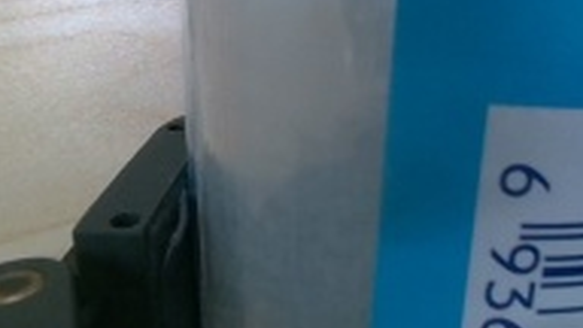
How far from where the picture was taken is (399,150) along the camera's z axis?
61 mm

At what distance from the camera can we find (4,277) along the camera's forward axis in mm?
72

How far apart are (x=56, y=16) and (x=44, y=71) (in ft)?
0.035

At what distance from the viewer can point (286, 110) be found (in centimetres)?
6.5

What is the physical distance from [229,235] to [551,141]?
36mm

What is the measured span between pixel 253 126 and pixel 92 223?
21mm

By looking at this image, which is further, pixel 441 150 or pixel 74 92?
pixel 74 92

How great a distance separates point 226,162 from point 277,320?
18 mm

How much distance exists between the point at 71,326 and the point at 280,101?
28 millimetres

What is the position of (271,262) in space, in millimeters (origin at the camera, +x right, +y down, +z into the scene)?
(-2, 10, 71)

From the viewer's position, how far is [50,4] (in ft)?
0.422

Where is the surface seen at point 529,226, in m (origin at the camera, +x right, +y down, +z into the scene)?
(0.023, 0.006, 0.061)

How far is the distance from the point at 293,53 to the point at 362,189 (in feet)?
0.048

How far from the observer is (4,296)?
69mm

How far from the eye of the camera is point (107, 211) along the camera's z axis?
0.076 meters

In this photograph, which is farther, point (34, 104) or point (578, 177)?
point (34, 104)

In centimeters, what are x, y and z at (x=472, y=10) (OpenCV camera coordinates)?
(1.6, -1.4, 5.6)

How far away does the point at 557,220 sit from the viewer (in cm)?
6.1

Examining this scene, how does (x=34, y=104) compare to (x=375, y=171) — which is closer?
(x=375, y=171)

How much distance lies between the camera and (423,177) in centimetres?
6.1

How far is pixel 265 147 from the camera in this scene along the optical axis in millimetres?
68
